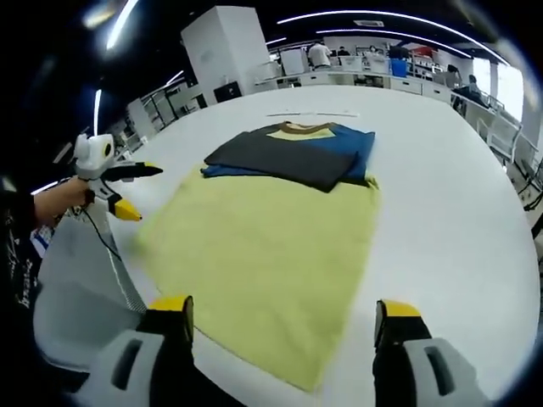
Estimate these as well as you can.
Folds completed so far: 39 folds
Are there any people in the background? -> Yes, there are people in the room beyond the table.
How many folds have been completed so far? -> So far, 39 folds have been completed.
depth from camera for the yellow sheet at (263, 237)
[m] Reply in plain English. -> Approximately 0.194 m.
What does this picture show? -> It shows a gripper's view of a folded garment and a spread-out cloth on a white table in a busy workspace.
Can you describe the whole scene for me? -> A yellow-green cloth is spread on a white table, with a folded dark grey and blue garment lying at its far end. Two black and grey gripper fingers with yellow tips reach in from the bottom, and a hand-held device with similar yellow tips is on the left. Behind the table is a large room with desks, people and bright strip lights on a dark ceiling.
